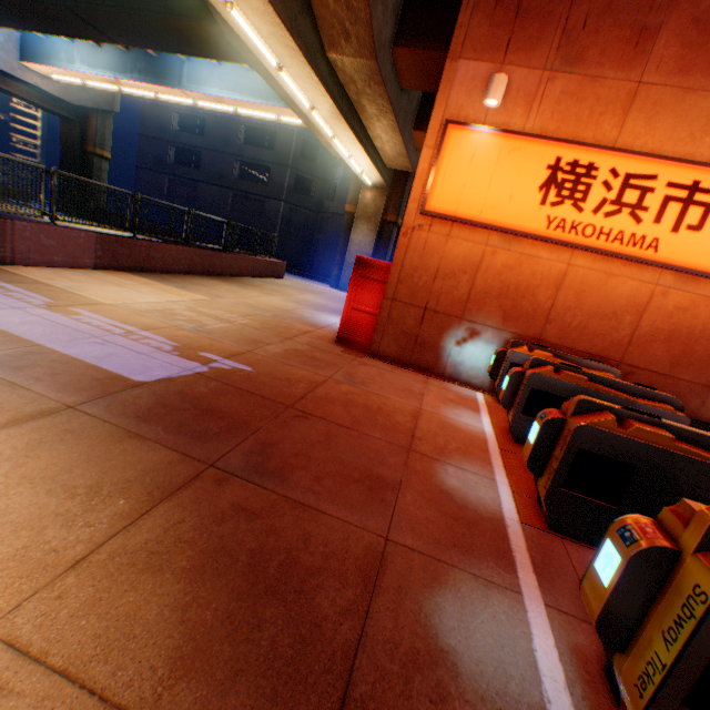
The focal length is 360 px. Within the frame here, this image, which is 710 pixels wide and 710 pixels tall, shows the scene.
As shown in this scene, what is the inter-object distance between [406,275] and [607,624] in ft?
21.0

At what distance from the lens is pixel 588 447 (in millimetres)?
3031

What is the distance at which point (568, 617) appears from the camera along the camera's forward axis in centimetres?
236

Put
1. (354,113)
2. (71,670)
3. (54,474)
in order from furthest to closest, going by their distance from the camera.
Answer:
(354,113), (54,474), (71,670)

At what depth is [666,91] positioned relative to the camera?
19.1 ft

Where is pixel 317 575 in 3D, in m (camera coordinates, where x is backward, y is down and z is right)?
(-2.19, 1.36, -0.23)

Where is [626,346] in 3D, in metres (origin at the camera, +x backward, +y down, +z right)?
(-6.63, -0.16, 5.06)

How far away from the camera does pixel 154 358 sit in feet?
15.6

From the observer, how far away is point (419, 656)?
187 centimetres

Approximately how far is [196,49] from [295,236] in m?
22.3

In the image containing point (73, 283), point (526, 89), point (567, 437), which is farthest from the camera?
point (73, 283)

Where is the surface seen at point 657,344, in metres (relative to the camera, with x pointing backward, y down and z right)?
(-6.50, -0.19, 5.53)

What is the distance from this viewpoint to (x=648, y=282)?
20.9 ft

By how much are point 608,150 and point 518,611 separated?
7.10 metres

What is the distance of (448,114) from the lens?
6695mm

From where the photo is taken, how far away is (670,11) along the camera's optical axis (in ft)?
18.5

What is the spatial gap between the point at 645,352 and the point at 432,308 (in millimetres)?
3956

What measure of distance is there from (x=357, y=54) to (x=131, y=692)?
38.9 feet

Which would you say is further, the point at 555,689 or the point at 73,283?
the point at 73,283

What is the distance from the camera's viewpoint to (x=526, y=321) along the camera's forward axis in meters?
6.99

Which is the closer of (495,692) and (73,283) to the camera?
(495,692)

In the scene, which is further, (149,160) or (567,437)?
(149,160)

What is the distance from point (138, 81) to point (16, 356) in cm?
2084
